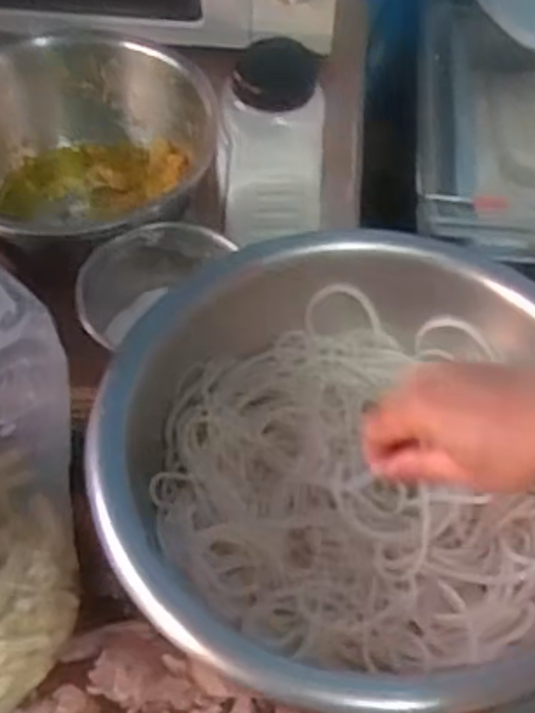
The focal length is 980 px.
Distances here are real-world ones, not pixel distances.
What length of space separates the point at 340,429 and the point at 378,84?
111.5 centimetres

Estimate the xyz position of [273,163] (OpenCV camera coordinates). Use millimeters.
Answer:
(5, -155, 793)

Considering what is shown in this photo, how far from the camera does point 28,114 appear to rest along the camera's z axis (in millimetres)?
912

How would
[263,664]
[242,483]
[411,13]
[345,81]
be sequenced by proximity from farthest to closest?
[411,13]
[345,81]
[242,483]
[263,664]

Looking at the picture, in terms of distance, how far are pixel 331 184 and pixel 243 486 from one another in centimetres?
69.6

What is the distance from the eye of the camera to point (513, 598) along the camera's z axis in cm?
64.3

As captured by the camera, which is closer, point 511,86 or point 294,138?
point 294,138

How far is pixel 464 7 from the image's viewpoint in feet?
4.41

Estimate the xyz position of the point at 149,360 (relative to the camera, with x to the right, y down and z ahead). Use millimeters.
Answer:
(-84, 3, 695)

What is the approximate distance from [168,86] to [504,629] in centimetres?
57.7

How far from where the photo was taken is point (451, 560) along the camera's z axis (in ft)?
2.16

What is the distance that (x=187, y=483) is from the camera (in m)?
0.68

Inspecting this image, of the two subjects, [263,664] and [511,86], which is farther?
[511,86]

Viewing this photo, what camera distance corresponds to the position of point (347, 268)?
71.1 cm

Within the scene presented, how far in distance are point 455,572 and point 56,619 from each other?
0.26 metres

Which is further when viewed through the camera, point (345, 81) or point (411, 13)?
point (411, 13)

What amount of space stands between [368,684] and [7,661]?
22.6 cm

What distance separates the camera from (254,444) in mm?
707

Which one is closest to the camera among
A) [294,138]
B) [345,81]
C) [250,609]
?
[250,609]

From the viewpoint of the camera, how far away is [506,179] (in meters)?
1.16

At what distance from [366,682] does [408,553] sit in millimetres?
155

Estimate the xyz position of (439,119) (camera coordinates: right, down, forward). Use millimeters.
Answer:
(238, -327, 1368)

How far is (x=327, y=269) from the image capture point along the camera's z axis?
0.71 metres
